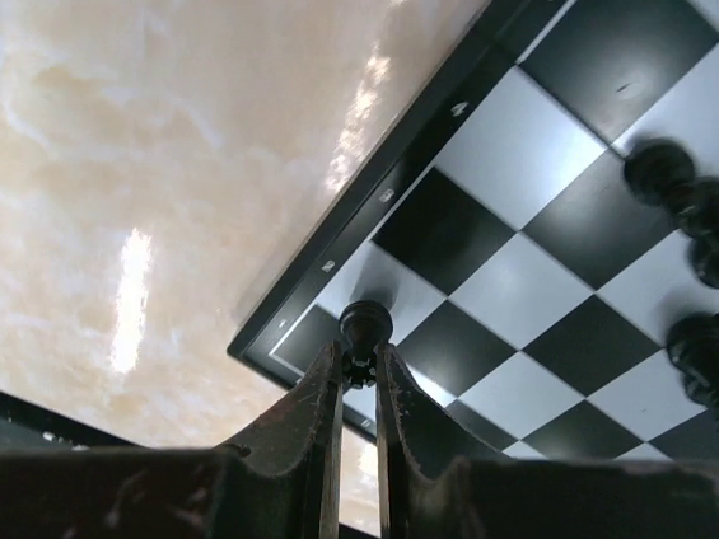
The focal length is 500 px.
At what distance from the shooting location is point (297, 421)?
0.286 ft

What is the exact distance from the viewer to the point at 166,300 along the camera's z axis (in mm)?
205

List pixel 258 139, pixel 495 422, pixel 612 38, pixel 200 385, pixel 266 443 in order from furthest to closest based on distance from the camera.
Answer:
pixel 200 385
pixel 495 422
pixel 258 139
pixel 612 38
pixel 266 443

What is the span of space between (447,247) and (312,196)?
0.161 feet

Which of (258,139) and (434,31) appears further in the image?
(258,139)

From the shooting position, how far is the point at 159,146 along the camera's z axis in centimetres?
16.9

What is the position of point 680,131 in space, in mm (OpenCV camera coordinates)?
(80, -34, 121)

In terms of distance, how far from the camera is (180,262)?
0.19 meters

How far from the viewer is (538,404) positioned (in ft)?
0.58

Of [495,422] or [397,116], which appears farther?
[495,422]

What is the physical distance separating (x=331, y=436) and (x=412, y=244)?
83mm

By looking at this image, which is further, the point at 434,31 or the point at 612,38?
the point at 434,31

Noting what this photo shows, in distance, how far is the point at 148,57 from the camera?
0.15m

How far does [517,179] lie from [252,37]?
0.09 meters

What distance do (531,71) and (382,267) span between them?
0.229 ft

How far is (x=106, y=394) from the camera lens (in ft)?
0.81

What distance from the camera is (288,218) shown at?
17.4cm

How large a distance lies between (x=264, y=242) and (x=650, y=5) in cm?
13.2

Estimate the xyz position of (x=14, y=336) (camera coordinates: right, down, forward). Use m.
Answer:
(-0.161, 0.031, 0.235)

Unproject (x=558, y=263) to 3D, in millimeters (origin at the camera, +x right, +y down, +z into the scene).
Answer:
(59, -2, 146)

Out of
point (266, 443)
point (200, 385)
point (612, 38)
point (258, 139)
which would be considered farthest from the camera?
point (200, 385)

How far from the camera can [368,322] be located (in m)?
0.16

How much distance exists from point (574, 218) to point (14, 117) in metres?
0.18
